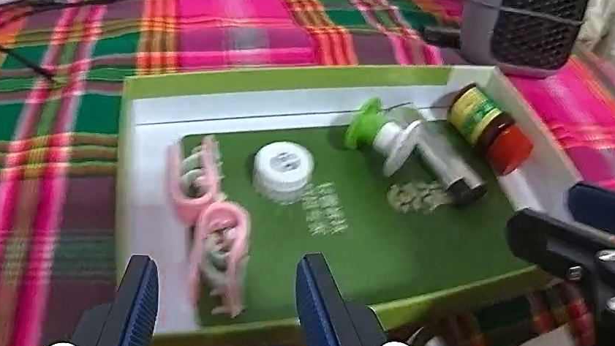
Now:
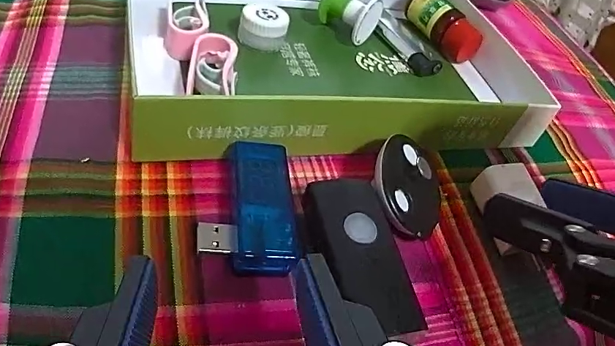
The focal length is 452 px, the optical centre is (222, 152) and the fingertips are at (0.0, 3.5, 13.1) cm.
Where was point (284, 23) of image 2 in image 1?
[306, 172]
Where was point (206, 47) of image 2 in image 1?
[214, 220]
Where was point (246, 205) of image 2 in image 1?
out of view
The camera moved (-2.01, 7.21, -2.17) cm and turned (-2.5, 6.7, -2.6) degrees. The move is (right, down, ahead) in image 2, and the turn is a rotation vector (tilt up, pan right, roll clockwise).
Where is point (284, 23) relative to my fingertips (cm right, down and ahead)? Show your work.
Same point in image 1: (306, 172)
Lens distortion: small
With the camera's turn undone = (306, 172) rotated by (2.5, -6.7, 2.6) degrees = (252, 155)
Shift in y = 155 - 23 = 132 px
Pixels from centre = 155 - 152 = 3 px
Depth = (focal length * move down - pixels from centre * move ahead) / shift = (452 * 7.21 - 3 * (-2.17)) / 132 = (3258.92 - (-6.51)) / 132 = 3265.43 / 132 = 24.7 cm
Right of the camera ≈ 3.5 cm
Down from the camera ≈ -7.3 cm
From the fingertips = (right, down, depth) - fingertips = (3.5, -7.3, 24.7) - (0.0, 3.5, 13.1) = (3.5, -10.8, 11.6) cm
Between the fingers? no
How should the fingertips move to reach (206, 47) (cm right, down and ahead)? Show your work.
Same point in image 1: (214, 220)
Lens distortion: small
With the camera's turn undone = (214, 220) rotated by (2.5, -6.7, 2.6) degrees = (158, 199)
Shift in y = 199 - 47 = 152 px
Pixels from centre = 199 - 152 = 47 px
Depth = (focal length * move down - pixels from centre * move ahead) / shift = (452 * 7.21 - 47 * (-2.17)) / 152 = (3258.92 - (-101.99)) / 152 = 3360.91 / 152 = 22.1 cm
Right of the camera = (x - centre x) * depth / focal length = (206 - 222) * 22.1 / 452 = -0.8 cm
Down from the camera = (y - centre y) * depth / focal length = (47 - 152) * 22.1 / 452 = -5.1 cm
From the fingertips = (right, down, depth) - fingertips = (-0.8, -5.1, 22.1) - (0.0, 3.5, 13.1) = (-0.8, -8.6, 9.0) cm
Between the fingers? no
